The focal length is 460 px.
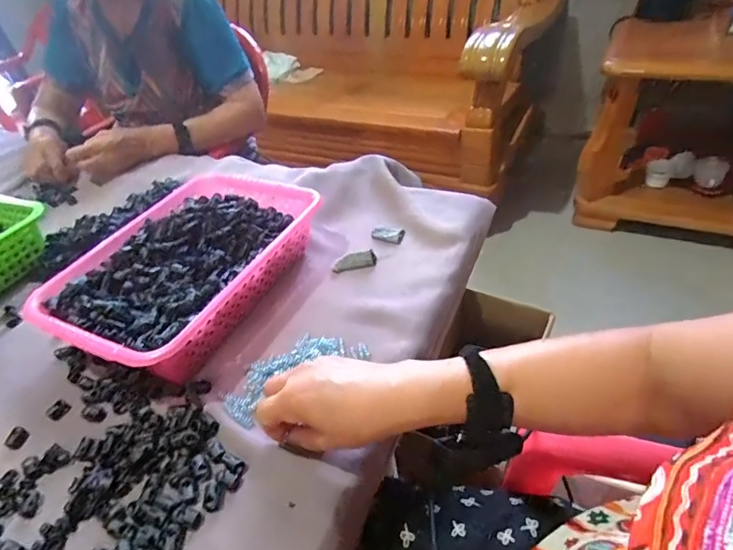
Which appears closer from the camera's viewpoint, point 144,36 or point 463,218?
point 463,218

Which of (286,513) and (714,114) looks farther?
(714,114)

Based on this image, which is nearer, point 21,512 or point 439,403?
point 439,403

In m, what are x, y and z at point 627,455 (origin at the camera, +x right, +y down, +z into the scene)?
(0.226, 0.157, 0.401)

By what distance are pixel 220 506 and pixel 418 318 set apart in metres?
0.26

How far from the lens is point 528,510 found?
1.447 feet

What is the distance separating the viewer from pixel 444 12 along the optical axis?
208.5 centimetres

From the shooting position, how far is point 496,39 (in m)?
1.24

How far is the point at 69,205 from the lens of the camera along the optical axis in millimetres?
822

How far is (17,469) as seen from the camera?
42.4 centimetres

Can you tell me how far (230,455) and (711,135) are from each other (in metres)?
1.58

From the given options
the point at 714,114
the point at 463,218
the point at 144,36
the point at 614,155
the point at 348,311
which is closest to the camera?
the point at 348,311

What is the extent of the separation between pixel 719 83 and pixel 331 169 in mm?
1105

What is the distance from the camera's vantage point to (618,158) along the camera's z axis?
1.53m

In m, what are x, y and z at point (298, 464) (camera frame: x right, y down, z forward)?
(-0.059, 0.164, 0.400)

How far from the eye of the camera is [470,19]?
85.12 inches

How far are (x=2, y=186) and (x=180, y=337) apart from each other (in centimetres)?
94.0

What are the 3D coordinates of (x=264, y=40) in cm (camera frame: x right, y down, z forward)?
(-55.1, -126.1, 249.7)

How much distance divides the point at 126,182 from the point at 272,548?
0.73m

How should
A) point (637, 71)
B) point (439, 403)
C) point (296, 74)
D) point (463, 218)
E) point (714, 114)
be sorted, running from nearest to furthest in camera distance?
point (439, 403) < point (463, 218) < point (637, 71) < point (714, 114) < point (296, 74)

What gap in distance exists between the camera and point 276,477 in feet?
1.30

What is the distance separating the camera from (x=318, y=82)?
1.97m

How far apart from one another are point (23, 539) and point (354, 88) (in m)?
1.76
